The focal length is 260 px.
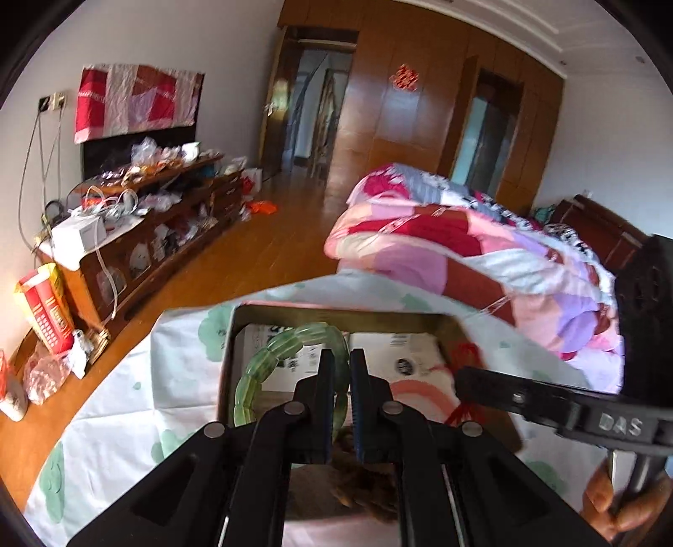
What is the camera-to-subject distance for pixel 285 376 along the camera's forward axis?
0.613 feet

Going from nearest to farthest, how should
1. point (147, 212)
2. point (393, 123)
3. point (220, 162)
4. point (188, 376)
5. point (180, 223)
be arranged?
point (188, 376) < point (147, 212) < point (180, 223) < point (220, 162) < point (393, 123)

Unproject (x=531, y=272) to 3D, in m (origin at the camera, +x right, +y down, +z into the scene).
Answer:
(0.510, -0.046, 0.550)

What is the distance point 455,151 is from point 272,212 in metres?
1.910

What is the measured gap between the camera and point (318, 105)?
10.478 ft

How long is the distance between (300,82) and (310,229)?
277.8cm

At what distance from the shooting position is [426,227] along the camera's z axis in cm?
71.0

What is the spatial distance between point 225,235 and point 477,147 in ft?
11.106

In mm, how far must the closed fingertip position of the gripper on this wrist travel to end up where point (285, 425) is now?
68

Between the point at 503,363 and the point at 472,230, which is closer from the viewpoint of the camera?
the point at 503,363

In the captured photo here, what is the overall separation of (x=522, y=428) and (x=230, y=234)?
1774mm

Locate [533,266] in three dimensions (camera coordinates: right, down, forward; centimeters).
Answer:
(53.4, -6.4, 56.2)

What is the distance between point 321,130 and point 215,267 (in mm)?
3144

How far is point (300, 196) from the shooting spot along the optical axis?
8.572 feet

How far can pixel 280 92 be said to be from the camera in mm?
2400

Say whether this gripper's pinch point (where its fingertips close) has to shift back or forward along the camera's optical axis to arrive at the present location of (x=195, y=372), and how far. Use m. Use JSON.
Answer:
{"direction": "forward", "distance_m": 0.036}

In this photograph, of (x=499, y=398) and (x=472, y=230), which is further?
(x=472, y=230)

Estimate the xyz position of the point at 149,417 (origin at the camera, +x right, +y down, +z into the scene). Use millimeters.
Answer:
(-129, 86, 125)

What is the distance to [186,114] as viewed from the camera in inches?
42.61

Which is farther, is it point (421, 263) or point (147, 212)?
point (147, 212)

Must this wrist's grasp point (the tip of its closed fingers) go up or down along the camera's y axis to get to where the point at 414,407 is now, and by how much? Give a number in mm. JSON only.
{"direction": "down", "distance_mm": 58}

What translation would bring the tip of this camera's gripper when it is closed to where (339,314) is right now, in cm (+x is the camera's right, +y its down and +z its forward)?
(0.0, -1.6, 7.6)

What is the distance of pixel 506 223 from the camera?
3.548ft

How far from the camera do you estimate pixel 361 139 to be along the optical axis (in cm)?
246.9

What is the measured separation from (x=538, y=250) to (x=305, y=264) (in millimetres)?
1207

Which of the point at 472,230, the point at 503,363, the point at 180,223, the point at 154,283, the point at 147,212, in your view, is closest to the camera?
the point at 503,363

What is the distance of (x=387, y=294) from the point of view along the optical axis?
0.298 m
